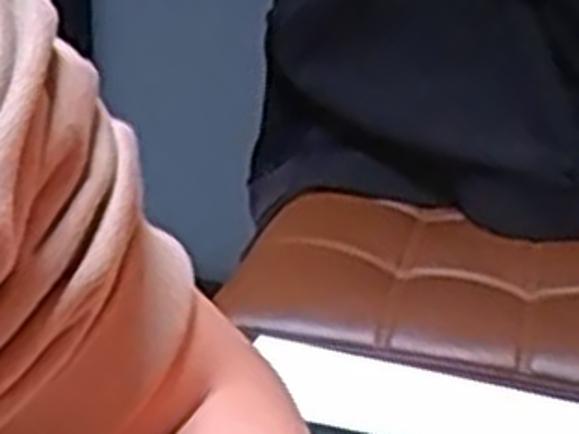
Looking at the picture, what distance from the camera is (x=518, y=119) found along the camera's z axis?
1.29 m

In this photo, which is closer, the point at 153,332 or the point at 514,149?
the point at 153,332

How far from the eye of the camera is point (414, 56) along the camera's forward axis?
1.29 meters

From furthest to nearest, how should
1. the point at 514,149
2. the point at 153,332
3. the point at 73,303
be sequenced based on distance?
the point at 514,149 → the point at 153,332 → the point at 73,303

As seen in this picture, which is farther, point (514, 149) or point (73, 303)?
point (514, 149)

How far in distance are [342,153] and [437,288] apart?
220 mm

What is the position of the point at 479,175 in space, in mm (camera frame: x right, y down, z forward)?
(196, -43, 1272)

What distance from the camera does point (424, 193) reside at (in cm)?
132.1

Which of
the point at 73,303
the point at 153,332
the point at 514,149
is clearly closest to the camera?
the point at 73,303

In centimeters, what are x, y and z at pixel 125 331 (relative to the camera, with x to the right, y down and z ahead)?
(-3.9, 2.7, 30.6)

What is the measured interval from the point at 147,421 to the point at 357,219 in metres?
1.01

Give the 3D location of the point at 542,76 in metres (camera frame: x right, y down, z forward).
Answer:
(0.267, -0.148, 1.291)

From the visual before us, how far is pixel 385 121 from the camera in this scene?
1.30 metres

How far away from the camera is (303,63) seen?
1.36 meters

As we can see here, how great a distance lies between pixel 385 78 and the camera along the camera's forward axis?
1.31 m

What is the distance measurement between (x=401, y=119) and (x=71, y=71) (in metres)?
1.03

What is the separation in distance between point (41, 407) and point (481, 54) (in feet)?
3.33

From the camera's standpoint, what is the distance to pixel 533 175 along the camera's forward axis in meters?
1.26

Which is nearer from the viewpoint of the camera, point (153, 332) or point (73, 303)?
point (73, 303)

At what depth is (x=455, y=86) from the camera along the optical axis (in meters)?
1.28

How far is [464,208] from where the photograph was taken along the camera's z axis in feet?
4.26

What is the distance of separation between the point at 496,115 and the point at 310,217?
0.729ft

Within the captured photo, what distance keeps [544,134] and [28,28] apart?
1074mm
